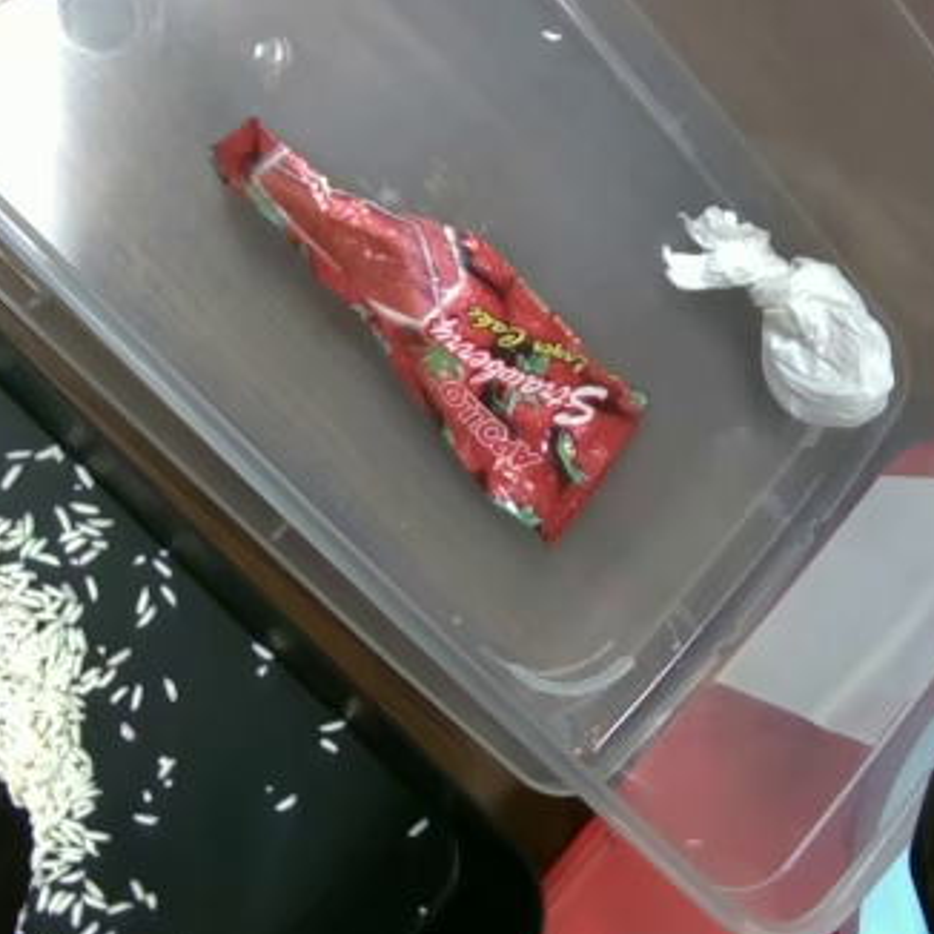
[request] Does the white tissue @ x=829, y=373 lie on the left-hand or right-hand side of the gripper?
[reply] right
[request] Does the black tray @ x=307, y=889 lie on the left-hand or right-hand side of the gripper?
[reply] left
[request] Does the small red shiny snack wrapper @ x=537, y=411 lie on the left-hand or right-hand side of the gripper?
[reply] right
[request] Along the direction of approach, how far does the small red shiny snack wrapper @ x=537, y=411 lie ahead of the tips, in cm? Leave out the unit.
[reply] 17.2
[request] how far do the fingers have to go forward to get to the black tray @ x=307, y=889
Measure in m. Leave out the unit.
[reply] 0.105
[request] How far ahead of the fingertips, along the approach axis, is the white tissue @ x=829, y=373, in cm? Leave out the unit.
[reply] 18.6
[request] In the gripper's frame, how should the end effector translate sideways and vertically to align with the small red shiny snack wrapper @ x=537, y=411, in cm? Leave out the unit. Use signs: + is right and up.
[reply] [1.9, -2.3]
